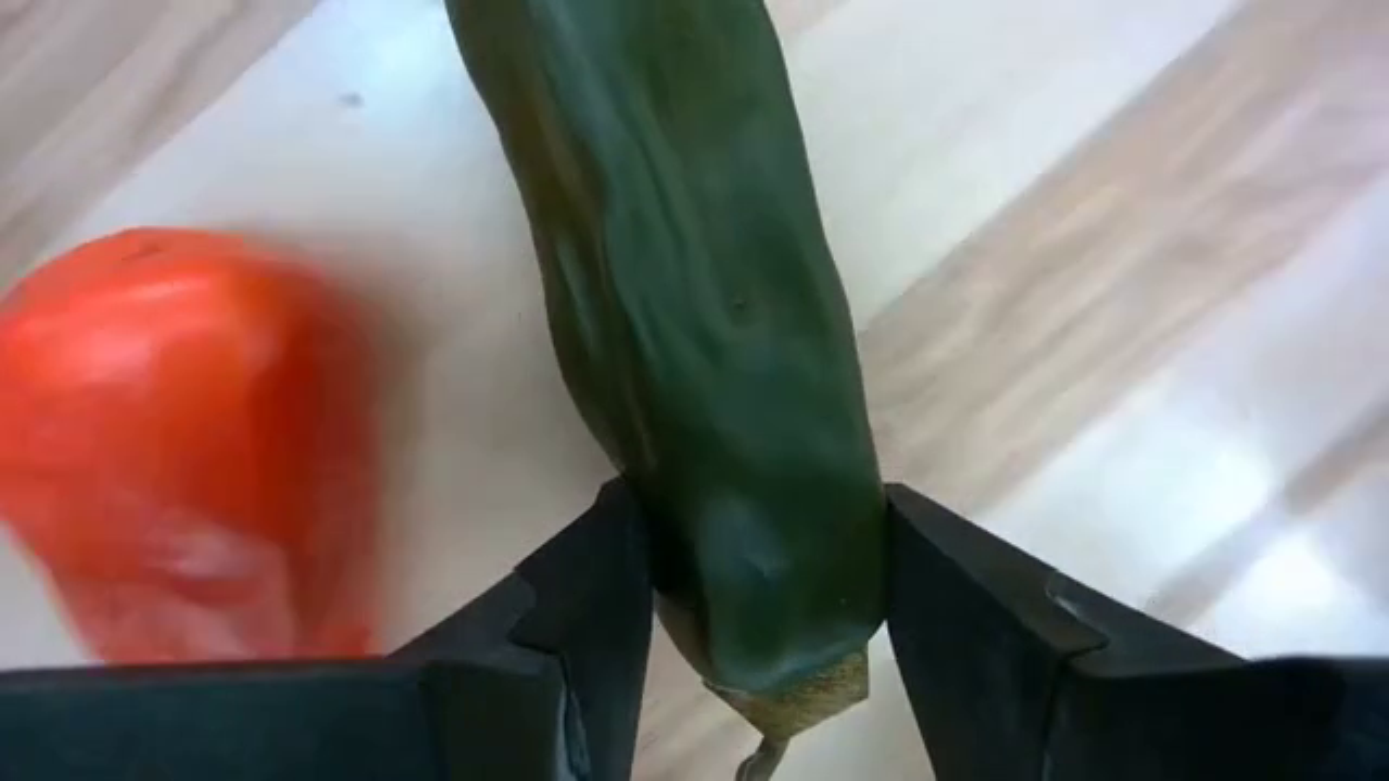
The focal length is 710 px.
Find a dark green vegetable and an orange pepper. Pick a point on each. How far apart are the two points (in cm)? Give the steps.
Dark green vegetable: pixel (634, 87), depth ≈ 7.8 cm
Orange pepper: pixel (189, 432), depth ≈ 7.6 cm
Difference in the image plane ≈ 6.2 cm
Depth difference = 7.8 - 7.6 = 0.2 cm
Total distance = sqrt(difference in the image plane^2 + depth difference^2) = sqrt(6.2^2 + 0.2^2) = 6.2 cm
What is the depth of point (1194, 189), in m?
0.13
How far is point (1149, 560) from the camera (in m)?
0.15
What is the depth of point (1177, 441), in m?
0.14
